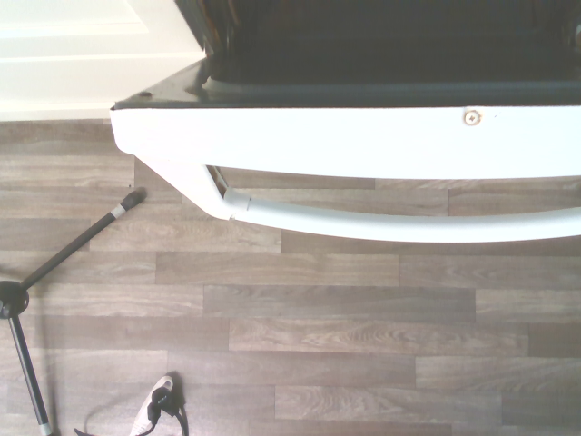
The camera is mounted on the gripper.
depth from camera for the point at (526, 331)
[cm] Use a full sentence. The camera is separated from the point at (526, 331) by 106.2 cm.
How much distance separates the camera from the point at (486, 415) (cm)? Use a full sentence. The distance from the camera to the point at (486, 415) is 105.3 cm.
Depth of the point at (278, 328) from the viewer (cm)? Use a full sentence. Looking through the camera, the point at (278, 328) is about 109.3 cm away.
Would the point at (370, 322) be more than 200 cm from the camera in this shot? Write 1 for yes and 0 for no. 0
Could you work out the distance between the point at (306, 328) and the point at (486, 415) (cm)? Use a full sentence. The Euclidean distance from the point at (306, 328) to the point at (486, 415) measures 37.5 cm.
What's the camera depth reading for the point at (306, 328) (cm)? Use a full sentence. The camera is separated from the point at (306, 328) by 108.9 cm.
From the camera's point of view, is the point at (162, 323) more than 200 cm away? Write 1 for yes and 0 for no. 0
